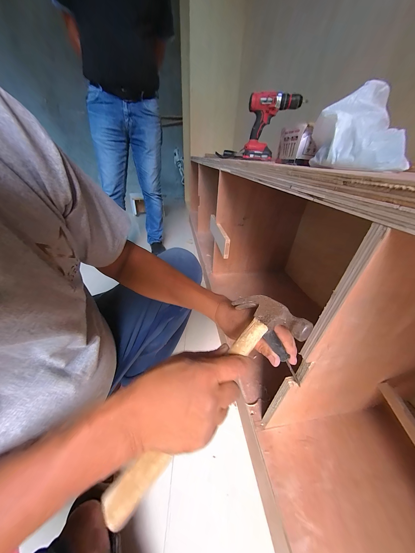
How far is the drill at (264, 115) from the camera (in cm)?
73.9
